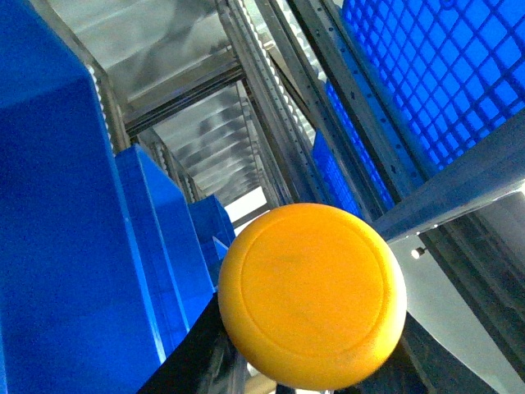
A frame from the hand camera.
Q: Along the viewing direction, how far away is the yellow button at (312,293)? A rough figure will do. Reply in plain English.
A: From where the picture was taken, the yellow button at (312,293) is about 7 cm away.
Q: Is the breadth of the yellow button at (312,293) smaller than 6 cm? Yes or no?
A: Yes
